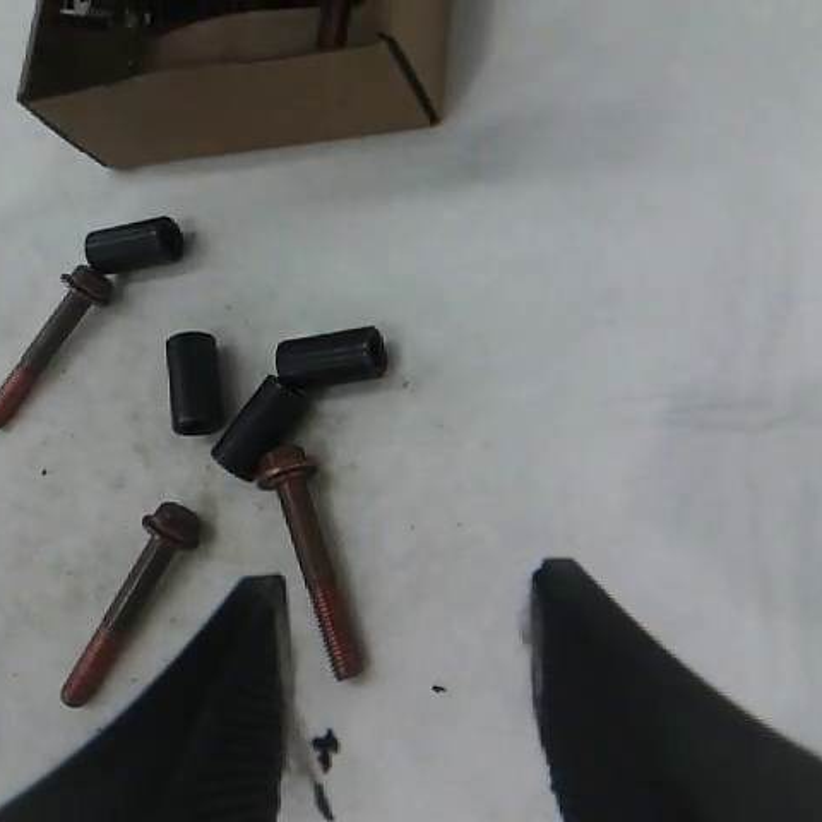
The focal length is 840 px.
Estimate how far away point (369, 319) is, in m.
0.282
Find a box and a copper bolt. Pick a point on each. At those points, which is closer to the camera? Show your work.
Box: at (230, 84), depth ≈ 28.5 cm
Copper bolt: at (89, 290), depth ≈ 32.0 cm
Compare the depths: 28.5 < 32.0
Closer to the camera: box
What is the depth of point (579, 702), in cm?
9.2
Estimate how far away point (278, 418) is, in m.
0.270
